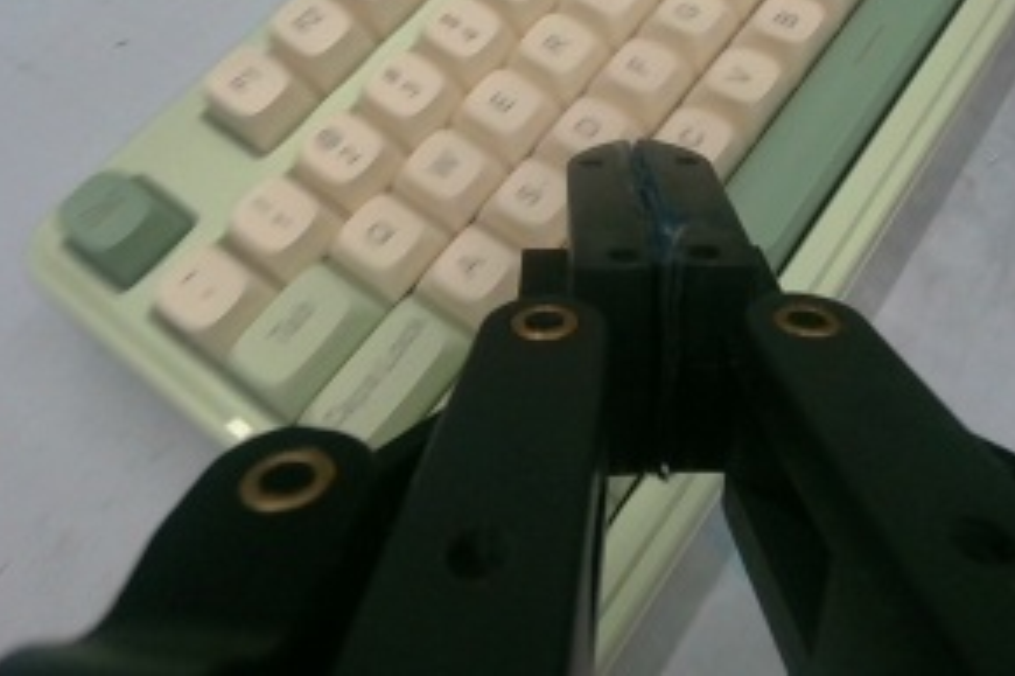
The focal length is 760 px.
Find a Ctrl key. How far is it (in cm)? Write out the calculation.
Location: (124, 225)
Endpoints: (82, 183), (156, 258)
Size in the image = √((156 - 82)² + (258 - 183)²) = 105 px
Physical size ≈ 2.0 cm
Distance = focal length × physical size / size in the image = 760 × 2.0 / 105 = 14.5 cm
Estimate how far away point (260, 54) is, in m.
0.160
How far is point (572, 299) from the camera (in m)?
0.087
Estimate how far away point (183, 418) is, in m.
0.166
